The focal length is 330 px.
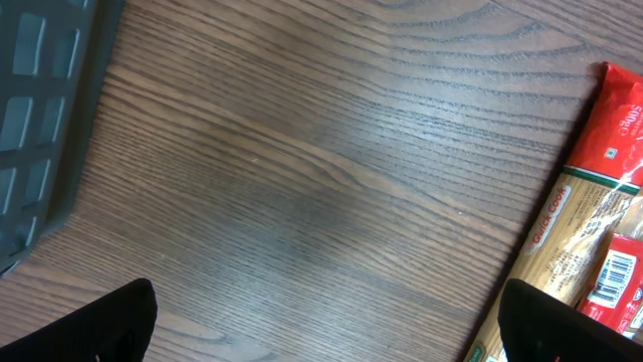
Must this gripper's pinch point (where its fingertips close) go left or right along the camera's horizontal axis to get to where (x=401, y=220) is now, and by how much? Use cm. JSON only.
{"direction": "right", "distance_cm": 5.6}

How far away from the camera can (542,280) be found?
20.8cm

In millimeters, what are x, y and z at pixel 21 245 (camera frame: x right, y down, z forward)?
(-184, 39, 198)

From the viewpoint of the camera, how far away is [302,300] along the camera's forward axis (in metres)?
0.24

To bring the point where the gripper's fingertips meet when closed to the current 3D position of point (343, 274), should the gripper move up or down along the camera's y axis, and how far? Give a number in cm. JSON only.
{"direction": "down", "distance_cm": 3.3}

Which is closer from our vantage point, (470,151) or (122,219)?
(470,151)

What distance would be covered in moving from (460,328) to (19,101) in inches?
11.99

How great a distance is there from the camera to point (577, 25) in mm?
198

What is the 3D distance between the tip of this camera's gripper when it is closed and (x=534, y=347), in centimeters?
5.4

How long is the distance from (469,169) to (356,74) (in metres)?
0.10

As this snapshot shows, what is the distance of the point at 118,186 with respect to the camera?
231 mm

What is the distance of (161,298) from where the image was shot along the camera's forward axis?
24.8 cm

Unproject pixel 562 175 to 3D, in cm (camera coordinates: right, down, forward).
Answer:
(15.7, -0.4, 21.1)

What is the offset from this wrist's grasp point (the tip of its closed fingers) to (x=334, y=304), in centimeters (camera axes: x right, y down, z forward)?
(0.9, 5.7, 14.7)

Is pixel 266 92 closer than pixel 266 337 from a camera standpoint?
Yes

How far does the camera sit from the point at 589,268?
198 mm

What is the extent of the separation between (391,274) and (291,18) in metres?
0.18

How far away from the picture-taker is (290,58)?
20.9 cm

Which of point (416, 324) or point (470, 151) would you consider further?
point (416, 324)

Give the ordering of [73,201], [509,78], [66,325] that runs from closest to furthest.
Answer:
[66,325] < [509,78] < [73,201]

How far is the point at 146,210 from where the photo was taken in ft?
0.77

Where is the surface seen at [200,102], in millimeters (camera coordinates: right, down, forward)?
(-82, -53, 217)

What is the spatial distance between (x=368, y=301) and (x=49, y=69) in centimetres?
24.1

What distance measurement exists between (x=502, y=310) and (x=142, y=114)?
0.23m

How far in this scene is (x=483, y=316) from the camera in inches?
9.40

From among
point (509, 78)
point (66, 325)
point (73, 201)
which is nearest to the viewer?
point (66, 325)

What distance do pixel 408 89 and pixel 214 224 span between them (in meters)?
0.16
